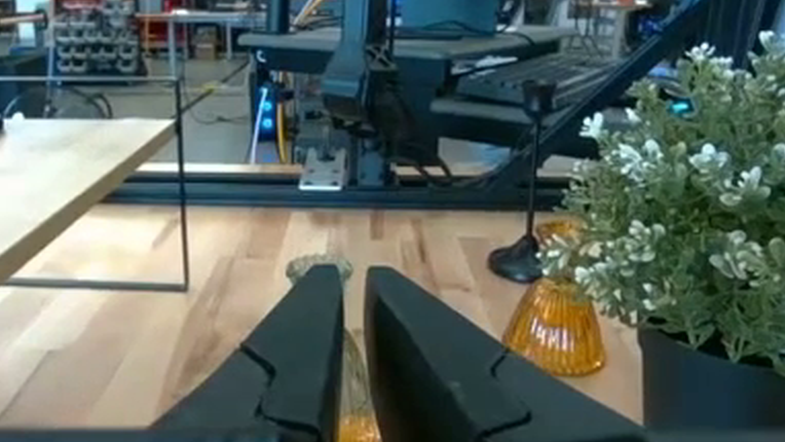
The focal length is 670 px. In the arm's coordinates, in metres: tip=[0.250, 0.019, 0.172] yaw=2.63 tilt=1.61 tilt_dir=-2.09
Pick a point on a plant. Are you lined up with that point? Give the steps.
Plant: at (753, 245)
Where the gripper would land if it went straight down: below the picture
Error right in the picture ≈ 0.175 m
Error up in the picture ≈ 0.148 m
Picture right, in the arm's axes = (cos(yaw), sin(yaw)) = (cos(2.63), sin(2.63)) = (-0.872, 0.490)
Picture up, in the arm's axes = (-sin(yaw), cos(yaw)) = (-0.490, -0.872)
Move = error right × picture right + error up × picture up = 0.175 × (-0.872, 0.490) + 0.148 × (-0.490, -0.872) = (-0.225, -0.043) m
New position = tip + move = (0.250, 0.019) + (-0.225, -0.043) = (0.025, -0.024) m
Length of the move = √((-0.225)² + (-0.043)²) = 0.229 m
Lined up (within 0.02 m)? 0.229 ≥ 0.02, so no
